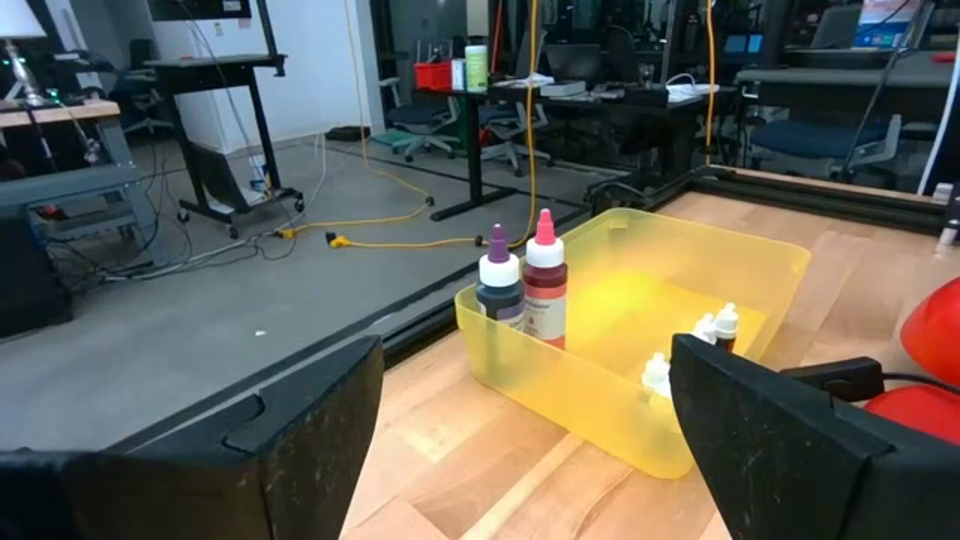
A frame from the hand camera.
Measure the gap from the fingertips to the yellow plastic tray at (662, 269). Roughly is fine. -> 43 cm
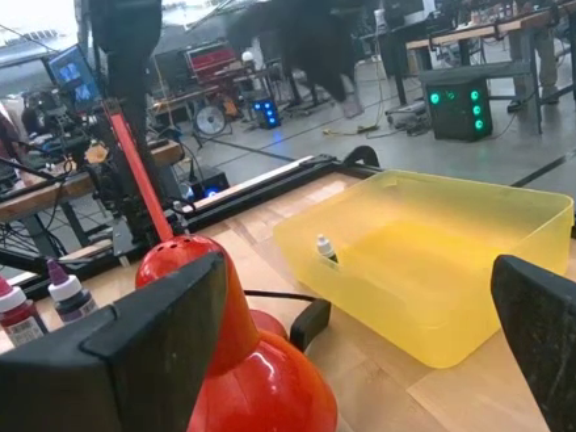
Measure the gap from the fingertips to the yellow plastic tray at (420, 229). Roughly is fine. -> 43 cm
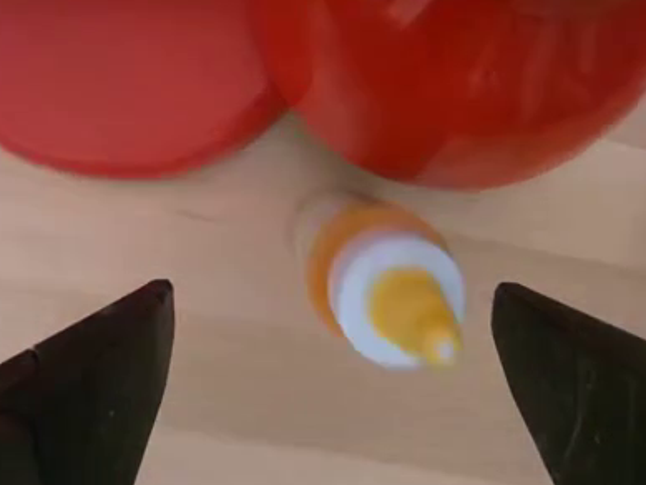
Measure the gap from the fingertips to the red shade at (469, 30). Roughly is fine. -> 6 cm
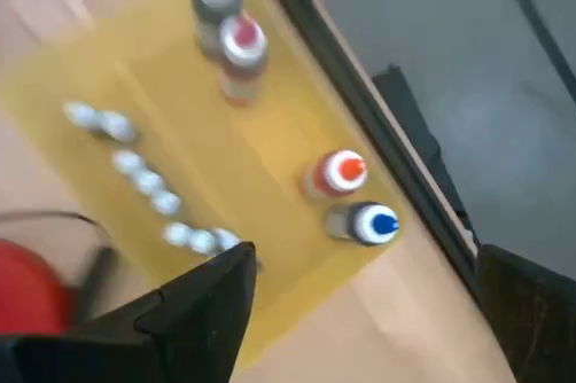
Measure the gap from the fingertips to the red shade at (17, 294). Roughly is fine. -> 28 cm
